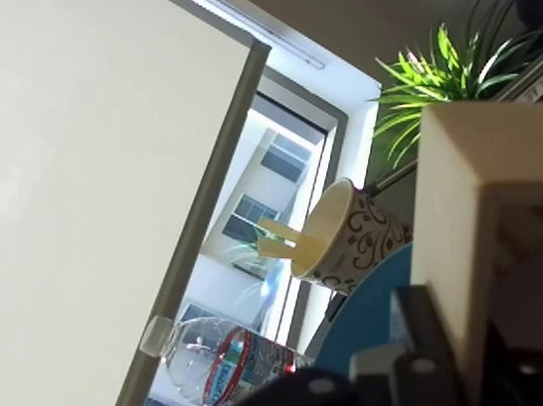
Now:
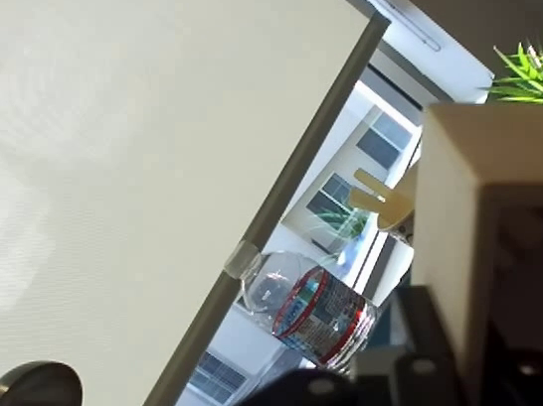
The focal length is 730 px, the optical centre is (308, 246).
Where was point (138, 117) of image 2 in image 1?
[29, 184]
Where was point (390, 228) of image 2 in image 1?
[305, 274]
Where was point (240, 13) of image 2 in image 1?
[118, 61]
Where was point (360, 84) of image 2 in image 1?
[252, 112]
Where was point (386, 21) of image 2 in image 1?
[266, 47]
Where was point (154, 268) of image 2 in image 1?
[72, 337]
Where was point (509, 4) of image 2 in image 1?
[383, 14]
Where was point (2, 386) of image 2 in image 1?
out of view
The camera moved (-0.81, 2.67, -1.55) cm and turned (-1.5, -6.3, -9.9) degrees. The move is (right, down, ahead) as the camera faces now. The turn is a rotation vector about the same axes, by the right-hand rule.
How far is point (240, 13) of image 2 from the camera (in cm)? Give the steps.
Match in image 1: (118, 61)
Lens distortion: small
Corrected for the turn = (118, 61) rotated by (1.5, 6.3, 9.9) degrees = (236, 22)
Shift in y = 22 - 13 = 9 px, too small to triangulate
Depth by eye ~ 173.0 cm
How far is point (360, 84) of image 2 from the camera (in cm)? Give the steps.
Match in image 1: (252, 112)
Lens distortion: small
Corrected for the turn = (252, 112) rotated by (1.5, 6.3, 9.9) degrees = (358, 92)
Shift in y = 92 - 84 = 8 px, too small to triangulate
Depth by eye ~ 220.9 cm
